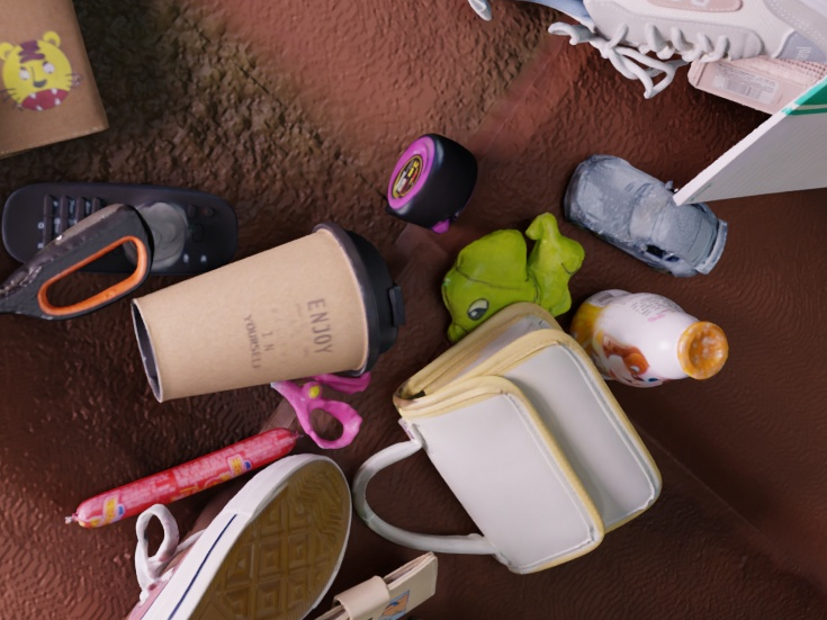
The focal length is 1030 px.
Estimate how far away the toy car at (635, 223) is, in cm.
70.7
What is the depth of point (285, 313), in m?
0.551
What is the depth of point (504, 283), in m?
0.664
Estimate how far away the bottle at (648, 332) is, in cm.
67.3
